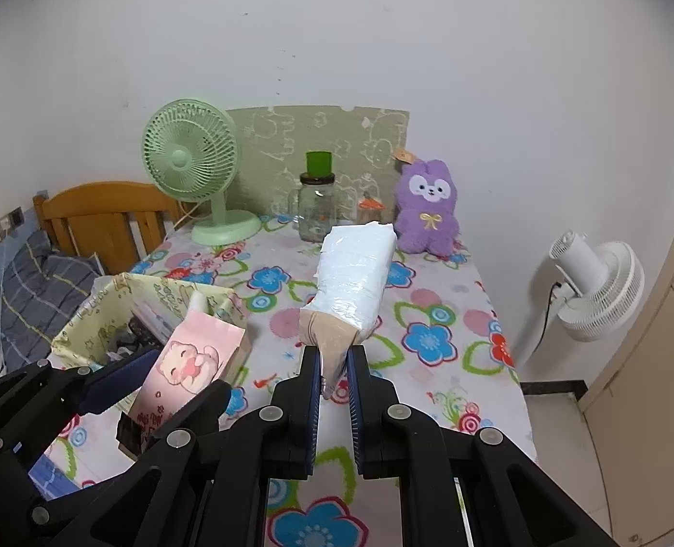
Query: How far back from the lens is pixel (445, 162)?
[a] 25.2in [b] 15.9in
Result: [a] 25.2in
Query: By how much does the camera's distance to pixel (207, 223) exceed its distance to pixel (401, 86)?
[a] 8.6in [b] 4.3in
Result: [b] 4.3in
Query: What's the distance from my viewpoint to pixel (203, 62)?
[a] 34.5in [b] 85.8in [c] 21.9in [d] 54.4in
Result: [c] 21.9in
Query: depth check: pixel (285, 62) vs pixel (272, 496), which is farther
[a] pixel (272, 496) [b] pixel (285, 62)
Result: [b] pixel (285, 62)
Query: What's the range from the camera to pixel (247, 419)?
[a] 5.3in [b] 2.9in [c] 9.6in
Result: [b] 2.9in
Query: what is distance between pixel (401, 86) and pixel (207, 223)
[a] 22.0in [b] 10.4in [c] 15.1in
Result: [a] 22.0in
